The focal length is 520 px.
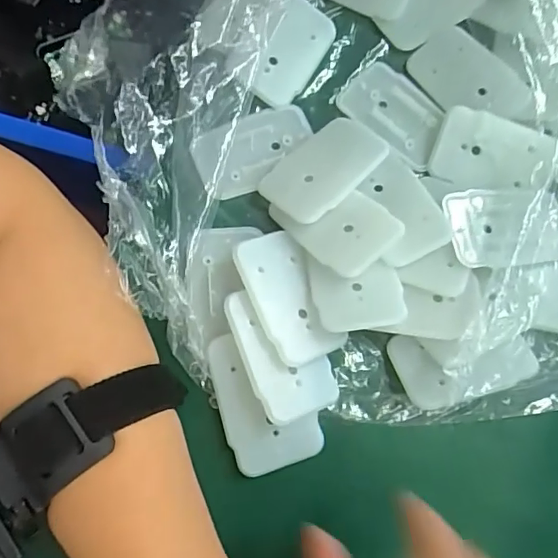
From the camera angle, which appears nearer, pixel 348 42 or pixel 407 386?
pixel 407 386

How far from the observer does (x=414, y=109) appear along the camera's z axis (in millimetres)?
303

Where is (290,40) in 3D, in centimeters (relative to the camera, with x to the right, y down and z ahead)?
(0.7, -13.7, 30.0)

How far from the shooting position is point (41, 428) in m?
0.196

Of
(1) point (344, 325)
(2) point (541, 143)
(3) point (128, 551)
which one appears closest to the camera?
(3) point (128, 551)

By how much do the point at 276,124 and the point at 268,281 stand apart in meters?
0.097

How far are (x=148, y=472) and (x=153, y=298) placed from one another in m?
0.075

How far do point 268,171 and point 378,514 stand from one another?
18.2 centimetres

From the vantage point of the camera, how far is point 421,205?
28.0 cm

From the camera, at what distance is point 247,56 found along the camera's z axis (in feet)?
0.896

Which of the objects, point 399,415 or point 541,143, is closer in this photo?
point 399,415

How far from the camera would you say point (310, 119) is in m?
0.299

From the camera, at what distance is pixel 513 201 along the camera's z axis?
283mm

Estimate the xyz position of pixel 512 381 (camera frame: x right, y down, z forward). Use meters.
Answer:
(0.114, 0.050, 0.255)

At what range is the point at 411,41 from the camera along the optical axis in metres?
0.310

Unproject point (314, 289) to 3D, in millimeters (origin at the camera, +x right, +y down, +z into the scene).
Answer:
(18, 5, 261)

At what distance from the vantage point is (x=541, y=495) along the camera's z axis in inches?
10.39

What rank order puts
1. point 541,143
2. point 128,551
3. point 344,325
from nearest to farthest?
point 128,551 → point 344,325 → point 541,143

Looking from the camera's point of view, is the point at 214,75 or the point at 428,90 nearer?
the point at 214,75

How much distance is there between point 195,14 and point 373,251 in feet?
0.484

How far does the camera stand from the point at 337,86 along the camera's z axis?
303mm

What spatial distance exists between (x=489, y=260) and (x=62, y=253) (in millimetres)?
206

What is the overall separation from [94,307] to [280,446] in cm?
10.9
